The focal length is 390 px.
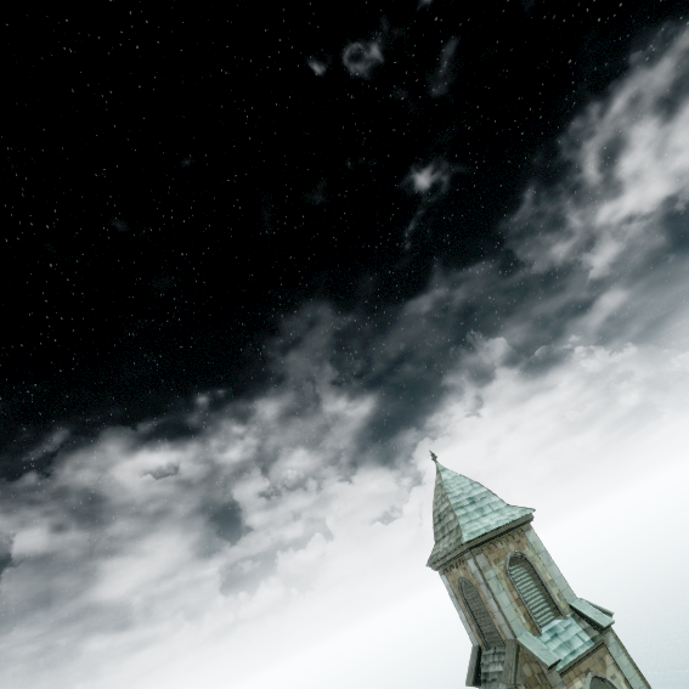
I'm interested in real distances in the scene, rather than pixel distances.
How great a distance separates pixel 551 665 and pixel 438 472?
11.8 metres

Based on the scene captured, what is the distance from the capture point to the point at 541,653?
18.3 meters

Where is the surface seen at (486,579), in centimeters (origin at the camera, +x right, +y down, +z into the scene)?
(810, 1391, 2108)

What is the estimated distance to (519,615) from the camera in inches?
792

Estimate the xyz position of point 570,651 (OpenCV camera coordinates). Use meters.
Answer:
(11.49, 16.14, 18.66)

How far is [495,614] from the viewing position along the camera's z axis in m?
20.6

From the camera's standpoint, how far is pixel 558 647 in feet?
62.1

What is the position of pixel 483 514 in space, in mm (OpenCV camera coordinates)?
(8933, 11639, 24031)

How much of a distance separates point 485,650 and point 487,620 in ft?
7.09

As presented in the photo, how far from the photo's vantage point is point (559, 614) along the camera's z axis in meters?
20.6

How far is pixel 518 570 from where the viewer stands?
21.8 m

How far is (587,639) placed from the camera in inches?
756

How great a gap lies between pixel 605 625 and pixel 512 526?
6036 mm

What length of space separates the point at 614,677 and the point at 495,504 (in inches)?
370

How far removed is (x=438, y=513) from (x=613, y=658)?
11.1 metres

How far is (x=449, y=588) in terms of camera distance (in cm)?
2449

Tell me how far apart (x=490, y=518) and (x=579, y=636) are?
22.2 feet

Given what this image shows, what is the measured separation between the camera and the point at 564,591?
21.4 m
